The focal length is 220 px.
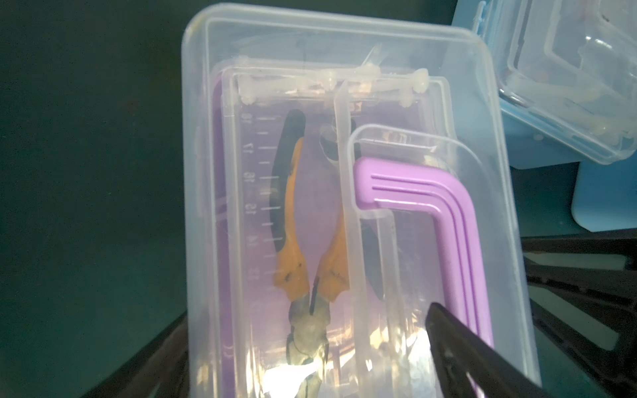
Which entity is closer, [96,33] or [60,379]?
[60,379]

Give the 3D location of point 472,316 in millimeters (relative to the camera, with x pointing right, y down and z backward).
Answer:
(71, 52, -101)

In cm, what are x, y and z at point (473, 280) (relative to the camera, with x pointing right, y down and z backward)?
(7.3, 3.7, -10.3)

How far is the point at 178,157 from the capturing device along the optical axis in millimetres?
186

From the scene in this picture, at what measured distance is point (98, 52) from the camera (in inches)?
7.12

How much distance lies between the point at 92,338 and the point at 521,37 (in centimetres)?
36.8

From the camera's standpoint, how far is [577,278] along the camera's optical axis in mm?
139

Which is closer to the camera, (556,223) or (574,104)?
(574,104)

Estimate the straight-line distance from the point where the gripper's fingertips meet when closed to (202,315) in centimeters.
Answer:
7.2

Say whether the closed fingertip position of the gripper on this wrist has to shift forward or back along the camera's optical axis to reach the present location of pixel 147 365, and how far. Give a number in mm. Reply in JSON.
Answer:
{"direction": "back", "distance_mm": 32}

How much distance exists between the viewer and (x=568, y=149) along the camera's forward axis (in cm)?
18.7

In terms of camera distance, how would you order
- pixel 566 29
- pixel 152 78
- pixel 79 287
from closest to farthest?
pixel 566 29 < pixel 79 287 < pixel 152 78

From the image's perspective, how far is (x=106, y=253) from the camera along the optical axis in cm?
17.0

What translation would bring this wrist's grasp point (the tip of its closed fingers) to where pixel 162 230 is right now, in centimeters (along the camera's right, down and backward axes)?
(-12.4, -2.3, -8.4)

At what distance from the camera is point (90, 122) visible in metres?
0.175

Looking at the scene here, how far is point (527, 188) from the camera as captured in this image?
254mm

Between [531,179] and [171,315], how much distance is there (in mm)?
386

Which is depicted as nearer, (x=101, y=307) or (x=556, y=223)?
(x=101, y=307)

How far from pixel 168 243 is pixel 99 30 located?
0.174 meters

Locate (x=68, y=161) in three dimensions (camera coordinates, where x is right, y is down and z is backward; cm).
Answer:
(-19.1, -2.4, -17.0)

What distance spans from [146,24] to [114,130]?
9.1 cm

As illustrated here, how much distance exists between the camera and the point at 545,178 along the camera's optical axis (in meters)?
0.261

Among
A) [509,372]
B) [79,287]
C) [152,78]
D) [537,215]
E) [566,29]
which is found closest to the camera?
[509,372]

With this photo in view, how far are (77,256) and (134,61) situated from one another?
0.151m

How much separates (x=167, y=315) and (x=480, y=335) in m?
0.207

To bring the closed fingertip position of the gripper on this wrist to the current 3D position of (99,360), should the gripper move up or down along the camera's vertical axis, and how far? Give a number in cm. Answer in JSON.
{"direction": "down", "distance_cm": 6.4}

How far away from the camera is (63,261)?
0.164 m
